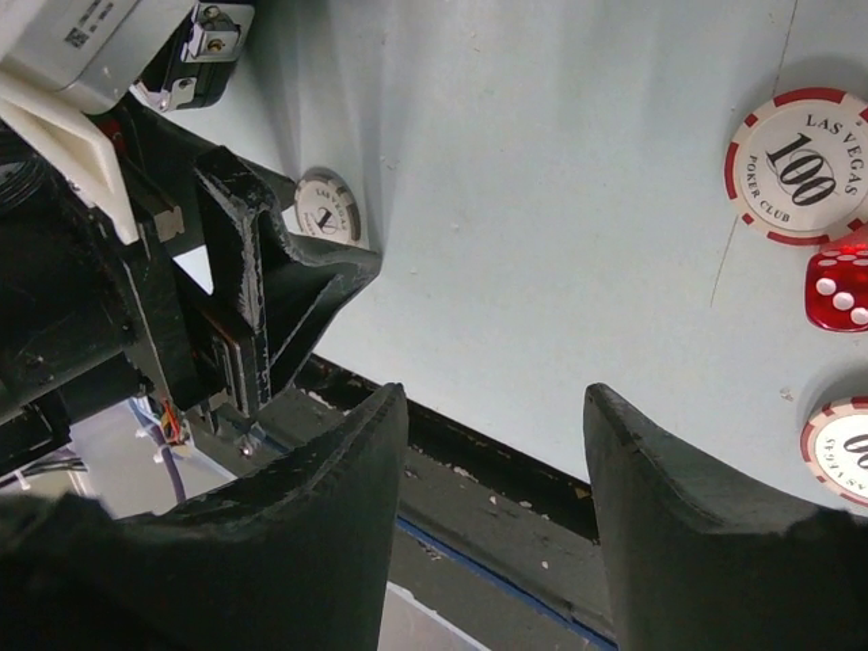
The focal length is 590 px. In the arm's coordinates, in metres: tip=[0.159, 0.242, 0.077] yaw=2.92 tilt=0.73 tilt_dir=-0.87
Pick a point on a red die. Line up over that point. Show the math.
Red die: pixel (848, 267)
Where the gripper would land: (615, 300)
Error right in the picture ≈ 0.066 m
Error up in the picture ≈ 0.030 m
Picture right, in the arm's axes = (cos(yaw), sin(yaw)) = (cos(2.92), sin(2.92)) = (-0.976, 0.220)
Picture up, in the arm's axes = (-sin(yaw), cos(yaw)) = (-0.220, -0.976)
Move = error right × picture right + error up × picture up = 0.066 × (-0.976, 0.220) + 0.030 × (-0.220, -0.976) = (-0.071, -0.015) m
New position = tip + move = (0.159, 0.242) + (-0.071, -0.015) = (0.088, 0.227) m
Length of the move = √((-0.071)² + (-0.015)²) = 0.073 m
Lined up before the move (within 0.02 m)? 0.073 ≥ 0.02, so no
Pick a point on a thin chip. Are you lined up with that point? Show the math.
Thin chip: pixel (809, 170)
Where the gripper would land: (615, 300)
Error right in the picture ≈ 0.051 m
Error up in the picture ≈ 0.050 m
Picture right, in the arm's axes = (cos(yaw), sin(yaw)) = (cos(2.92), sin(2.92)) = (-0.976, 0.220)
Picture up, in the arm's axes = (-sin(yaw), cos(yaw)) = (-0.220, -0.976)
Move = error right × picture right + error up × picture up = 0.051 × (-0.976, 0.220) + 0.050 × (-0.220, -0.976) = (-0.061, -0.038) m
New position = tip + move = (0.159, 0.242) + (-0.061, -0.038) = (0.098, 0.204) m
Length of the move = √((-0.061)² + (-0.038)²) = 0.072 m
Lined up (within 0.02 m)? 0.072 ≥ 0.02, so no
